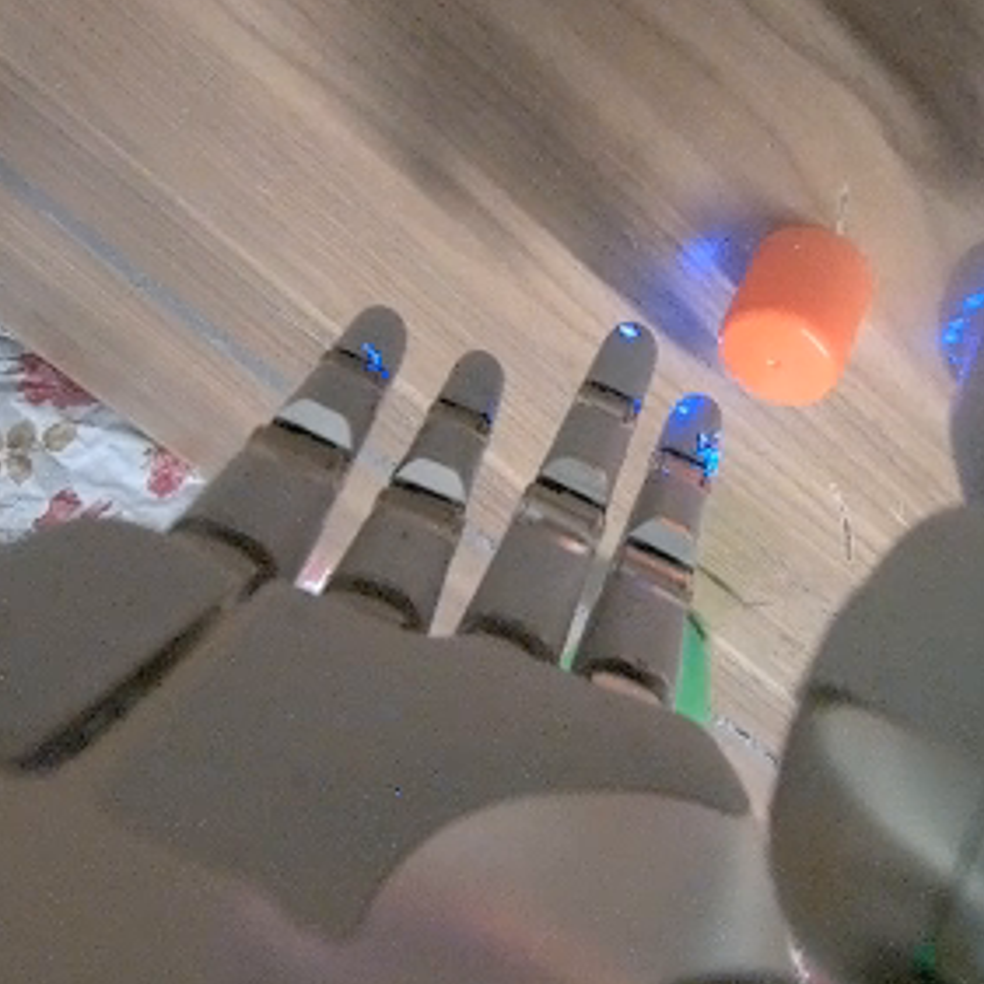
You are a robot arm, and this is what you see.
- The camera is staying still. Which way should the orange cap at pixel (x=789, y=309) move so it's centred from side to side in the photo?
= left
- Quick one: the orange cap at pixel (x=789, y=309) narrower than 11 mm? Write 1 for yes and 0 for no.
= 0
